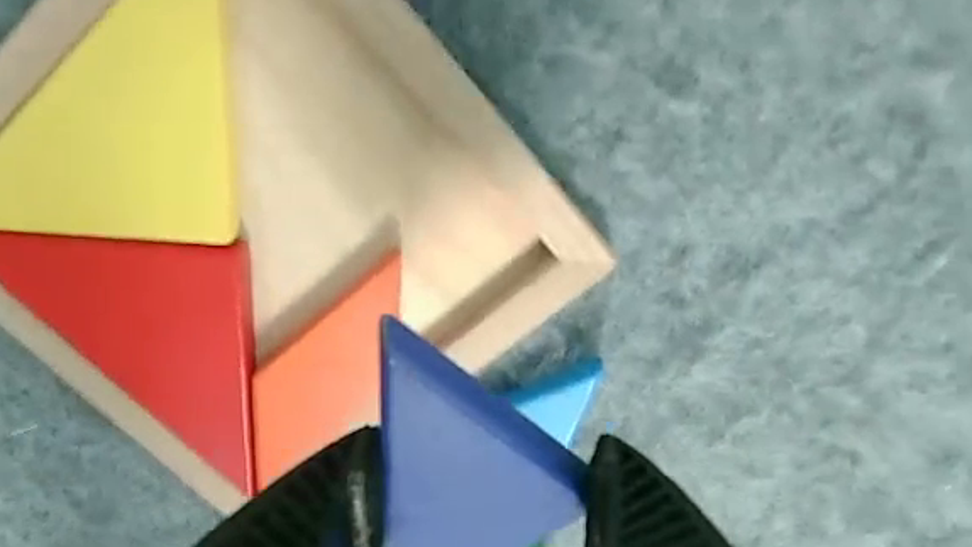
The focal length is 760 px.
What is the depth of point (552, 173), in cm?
17.4
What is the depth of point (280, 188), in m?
0.174
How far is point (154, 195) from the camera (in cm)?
16.6
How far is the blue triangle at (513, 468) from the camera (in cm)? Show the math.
Physical span ≈ 3.1 cm
Opposite edges: (385, 470), (585, 468)
Span in pixels = √((585 − 385)² + (470 − 468)²) = 200 px
Depth = focal length × physical span / span in pixels = 760 × 3.1 / 200 = 11.8 cm
